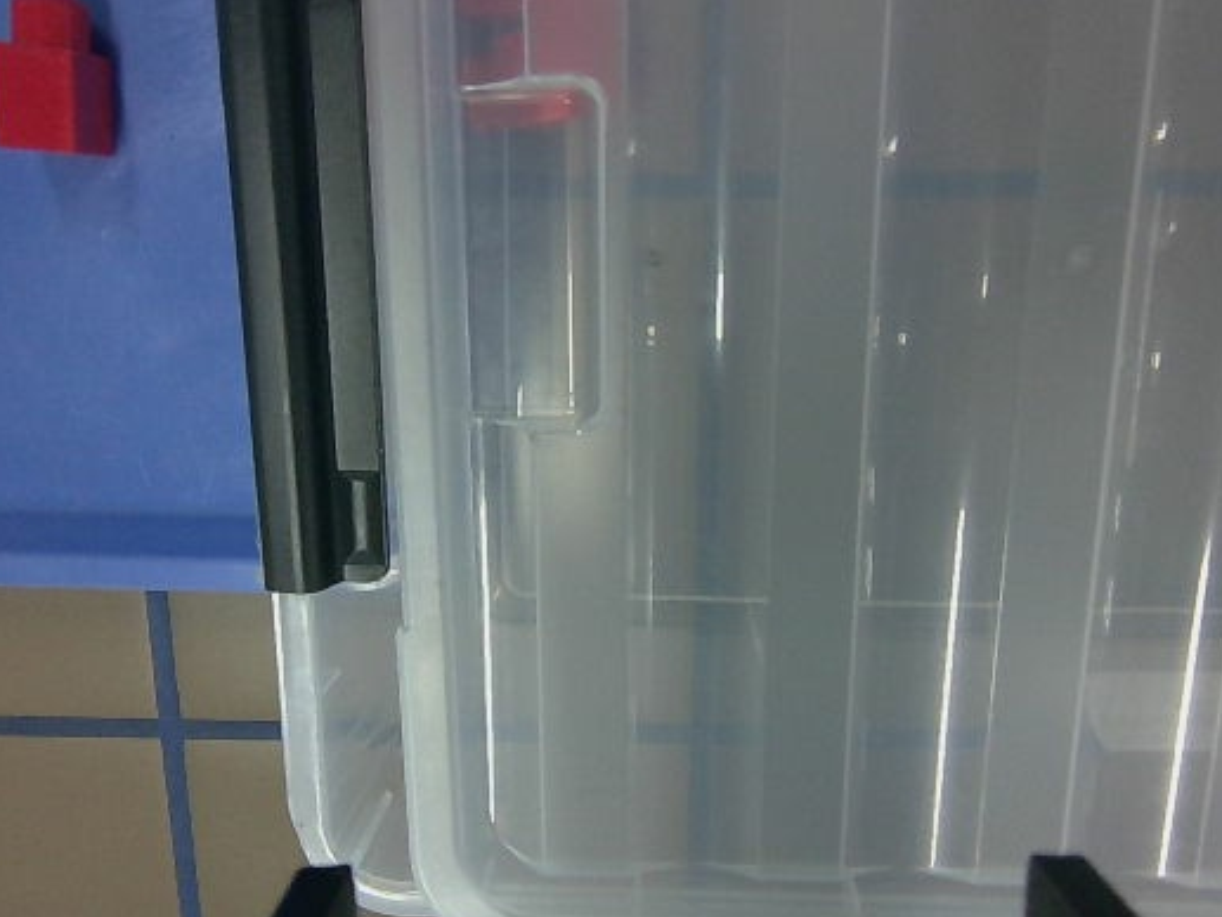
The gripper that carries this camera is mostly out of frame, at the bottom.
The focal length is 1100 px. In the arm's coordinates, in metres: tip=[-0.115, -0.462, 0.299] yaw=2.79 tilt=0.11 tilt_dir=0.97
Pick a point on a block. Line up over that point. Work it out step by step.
Block: pixel (53, 81)
Spot straight below the gripper: (652, 469)
Offset right in the picture ≈ -0.215 m
Offset up in the picture ≈ 0.154 m
Picture right, in the arm's axes = (cos(yaw), sin(yaw)) = (cos(2.79), sin(2.79)) = (-0.939, 0.344)
Picture up, in the arm's axes = (-sin(yaw), cos(yaw)) = (-0.344, -0.939)
Move = offset right * picture right + offset up * picture up = -0.215 * (-0.939, 0.344) + 0.154 * (-0.344, -0.939) = (0.149, -0.219) m
Target = tip + move = (-0.115, -0.462) + (0.149, -0.219) = (0.034, -0.681) m
Distance to move = sqrt(0.149^2 + (-0.219)^2) = 0.265 m
Lined up before the move (within 0.02 m)? 0.265 >= 0.02, so no
